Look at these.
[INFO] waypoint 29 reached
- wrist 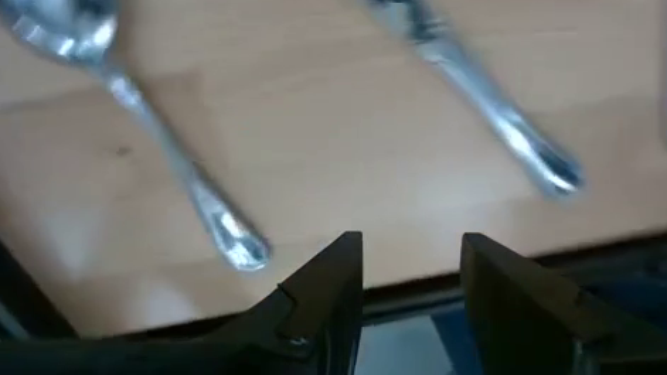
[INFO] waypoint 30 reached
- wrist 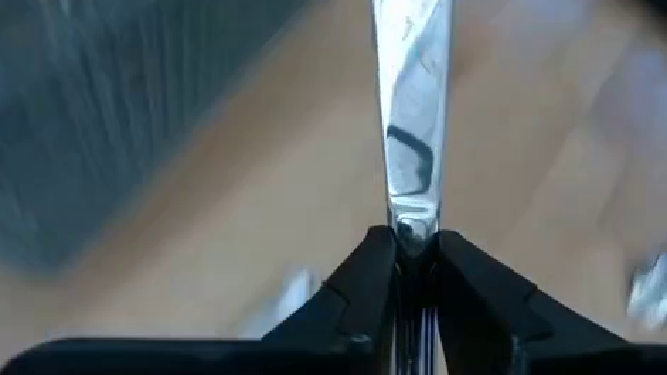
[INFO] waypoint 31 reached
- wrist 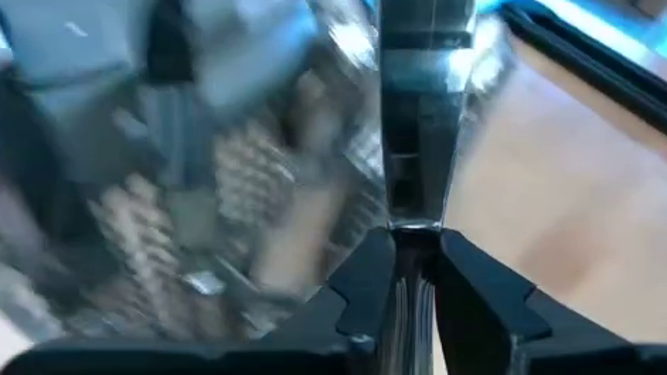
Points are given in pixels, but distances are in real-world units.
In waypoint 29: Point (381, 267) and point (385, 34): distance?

~5.1 in

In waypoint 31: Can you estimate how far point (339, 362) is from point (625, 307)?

~15.8 in

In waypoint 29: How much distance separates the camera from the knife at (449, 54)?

~7.0 in

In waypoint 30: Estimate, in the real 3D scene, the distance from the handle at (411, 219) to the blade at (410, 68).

~1.2 in

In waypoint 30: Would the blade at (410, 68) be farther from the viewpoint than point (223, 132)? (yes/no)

no

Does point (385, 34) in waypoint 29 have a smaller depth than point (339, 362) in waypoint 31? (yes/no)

no

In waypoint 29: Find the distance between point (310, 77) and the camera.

~7.1 in

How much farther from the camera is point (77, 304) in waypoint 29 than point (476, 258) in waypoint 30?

6.5 in

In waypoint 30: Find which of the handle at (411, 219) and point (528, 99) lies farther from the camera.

point (528, 99)

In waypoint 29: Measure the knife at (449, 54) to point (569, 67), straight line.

~2.1 in

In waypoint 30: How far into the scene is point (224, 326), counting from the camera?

~8.8 in

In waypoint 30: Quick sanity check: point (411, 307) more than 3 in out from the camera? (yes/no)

yes

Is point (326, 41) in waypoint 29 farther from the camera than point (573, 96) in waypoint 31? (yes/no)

no

